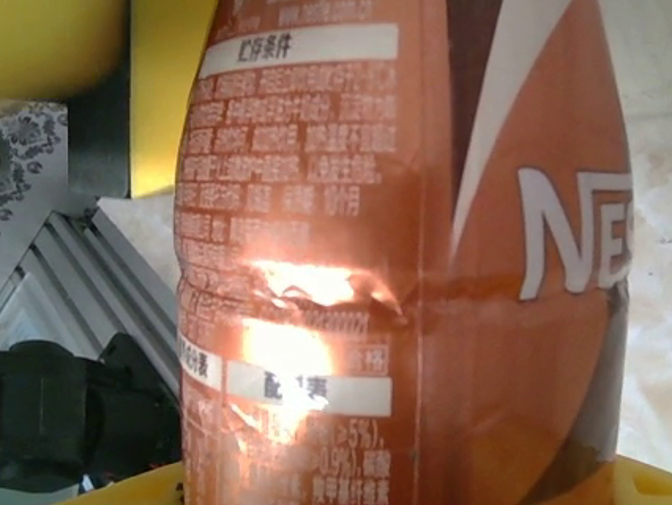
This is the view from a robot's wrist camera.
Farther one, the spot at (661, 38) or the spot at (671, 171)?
the spot at (671, 171)
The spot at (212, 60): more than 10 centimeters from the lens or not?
no
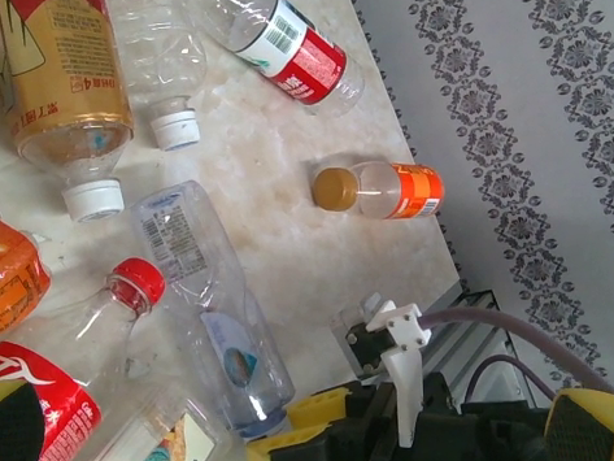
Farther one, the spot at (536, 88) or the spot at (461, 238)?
the spot at (461, 238)
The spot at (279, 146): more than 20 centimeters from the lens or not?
yes
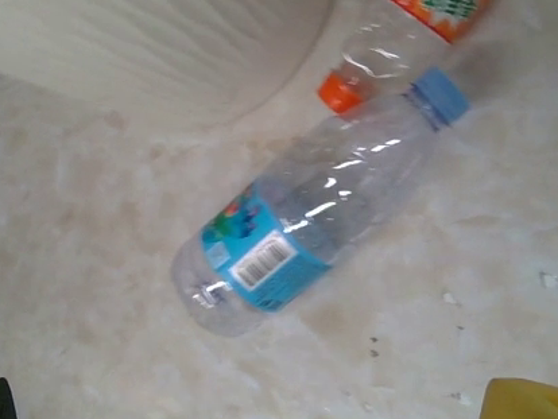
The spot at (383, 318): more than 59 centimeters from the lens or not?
no
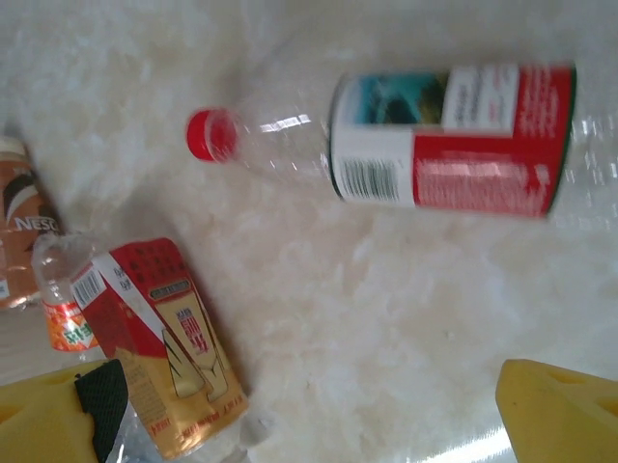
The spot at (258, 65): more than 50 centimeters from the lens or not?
no
